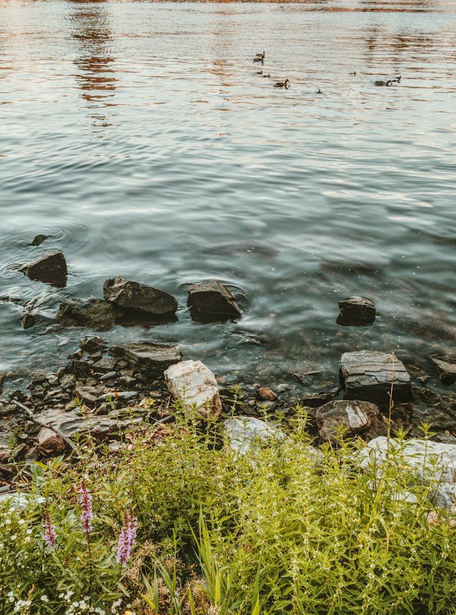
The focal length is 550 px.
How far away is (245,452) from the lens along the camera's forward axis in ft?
9.92

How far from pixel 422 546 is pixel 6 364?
3.57 m

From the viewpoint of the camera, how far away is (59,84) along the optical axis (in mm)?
16834

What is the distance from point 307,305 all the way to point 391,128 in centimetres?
846

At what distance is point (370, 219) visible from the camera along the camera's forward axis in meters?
7.69

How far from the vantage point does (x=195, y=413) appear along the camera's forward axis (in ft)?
10.5

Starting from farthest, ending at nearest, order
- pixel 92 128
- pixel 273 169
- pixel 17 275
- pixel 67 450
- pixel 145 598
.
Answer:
1. pixel 92 128
2. pixel 273 169
3. pixel 17 275
4. pixel 67 450
5. pixel 145 598

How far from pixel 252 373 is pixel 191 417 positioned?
1.63 meters

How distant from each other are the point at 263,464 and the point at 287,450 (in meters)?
0.19

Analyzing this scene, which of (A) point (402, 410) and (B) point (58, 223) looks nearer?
(A) point (402, 410)

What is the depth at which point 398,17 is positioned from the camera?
4842cm

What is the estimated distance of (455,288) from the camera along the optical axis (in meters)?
5.97

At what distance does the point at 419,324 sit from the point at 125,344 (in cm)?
277

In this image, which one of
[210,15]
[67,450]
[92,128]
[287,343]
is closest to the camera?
[67,450]

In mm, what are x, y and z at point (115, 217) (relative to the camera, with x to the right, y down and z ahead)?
(-1566, -1259, 7644)

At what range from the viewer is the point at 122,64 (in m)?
21.4

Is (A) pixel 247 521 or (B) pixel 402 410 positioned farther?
(B) pixel 402 410

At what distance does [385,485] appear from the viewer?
2428 mm

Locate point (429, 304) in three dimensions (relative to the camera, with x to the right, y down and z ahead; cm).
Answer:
(206, -4, 567)

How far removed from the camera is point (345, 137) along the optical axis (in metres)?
11.7

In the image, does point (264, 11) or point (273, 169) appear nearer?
point (273, 169)

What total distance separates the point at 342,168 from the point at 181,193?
3104 mm

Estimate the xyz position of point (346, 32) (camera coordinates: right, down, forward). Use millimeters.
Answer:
(7685, -17770, 34502)
